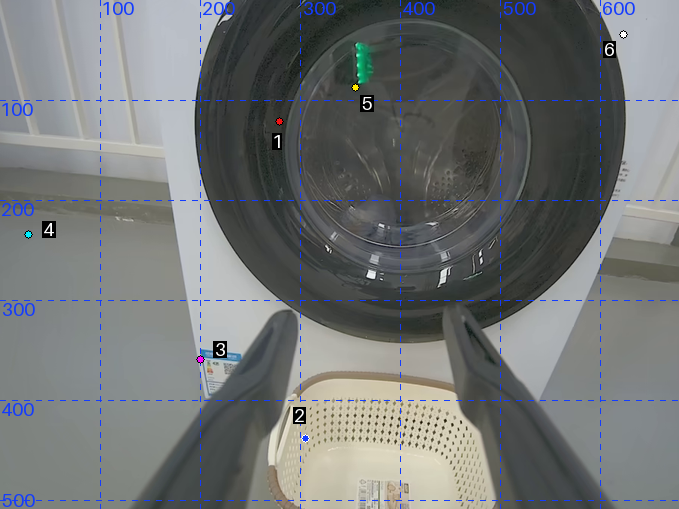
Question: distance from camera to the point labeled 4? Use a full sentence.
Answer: From the lens, the point labeled 4 is about 110.6 centimeters away.

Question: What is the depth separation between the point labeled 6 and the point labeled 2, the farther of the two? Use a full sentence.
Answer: The range offset of the point labeled 2 beyond the point labeled 6 is 20.9 centimeters.

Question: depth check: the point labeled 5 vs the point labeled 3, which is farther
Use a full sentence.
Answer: Comparing the point labeled 5 with the point labeled 3, the object at greater depth is the point labeled 3.

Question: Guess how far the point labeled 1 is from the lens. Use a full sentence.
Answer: The point labeled 1 sits 44.0 centimeters from the camera.

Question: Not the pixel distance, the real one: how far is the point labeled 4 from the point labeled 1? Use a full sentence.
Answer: The 3D distance between the point labeled 4 and the point labeled 1 comes to 105.2 centimeters.

